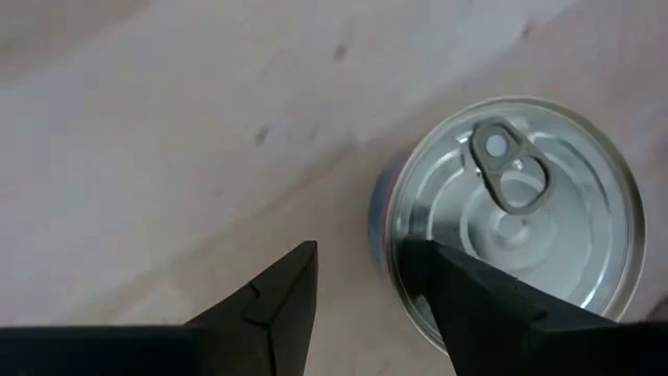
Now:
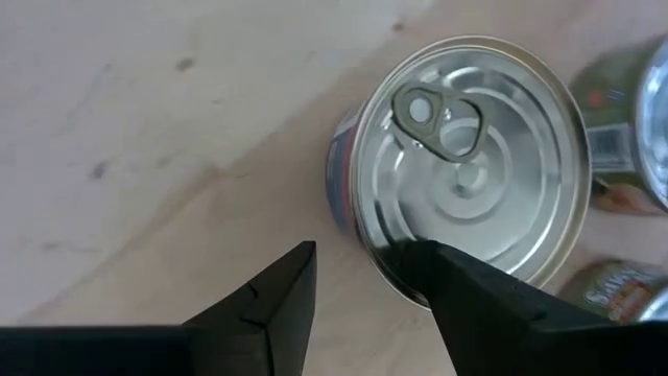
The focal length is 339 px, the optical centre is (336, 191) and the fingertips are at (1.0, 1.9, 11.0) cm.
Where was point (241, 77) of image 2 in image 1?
[385, 65]
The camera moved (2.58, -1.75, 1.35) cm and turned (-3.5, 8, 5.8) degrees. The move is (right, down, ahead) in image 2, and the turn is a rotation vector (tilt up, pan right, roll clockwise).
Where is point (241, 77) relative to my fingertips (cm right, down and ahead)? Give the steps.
Match in image 1: (385, 65)
Lens distortion: small
Corrected for the turn = (385, 65) rotated by (3.5, -8, -5.8) degrees = (324, 40)
Parallax in x = 324 − 241 = 83 px
Pixels from centre = 324 − 336 = -12 px
Depth = (focal length × move right − pixels from centre × move ahead) ÷ parallax = (339 × 2.58 − (-12) × 1.35) ÷ 83 = (874.62 − (-16.2)) ÷ 83 = 890.82 ÷ 83 = 10.7 cm
Right of the camera = (x − centre x) × depth ÷ focal length = (241 − 336) × 10.7 ÷ 339 = -3.0 cm
Down from the camera = (y − centre y) × depth ÷ focal length = (77 − 191) × 10.7 ÷ 339 = -3.6 cm
From the fingertips = (right, down, depth) − fingertips = (-3.0, -3.6, 10.7) − (1.0, 1.9, 11.0) = (-4.0, -5.5, -0.3) cm
If I closed now, would that point be between the fingertips? no
